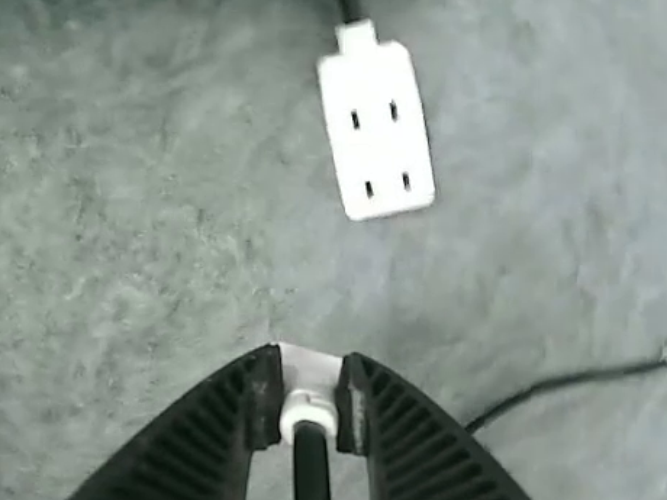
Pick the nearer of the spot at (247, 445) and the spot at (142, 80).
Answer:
the spot at (247, 445)
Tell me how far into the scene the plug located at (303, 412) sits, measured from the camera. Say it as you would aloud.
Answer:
twelve centimetres
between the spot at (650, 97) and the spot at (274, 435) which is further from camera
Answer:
the spot at (650, 97)
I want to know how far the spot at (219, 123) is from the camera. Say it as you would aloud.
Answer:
twenty-one centimetres
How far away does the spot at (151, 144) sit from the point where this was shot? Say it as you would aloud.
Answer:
twenty-one centimetres
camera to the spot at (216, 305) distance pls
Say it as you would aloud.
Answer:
twenty-three centimetres
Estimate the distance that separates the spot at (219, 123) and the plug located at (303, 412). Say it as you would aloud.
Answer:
twelve centimetres
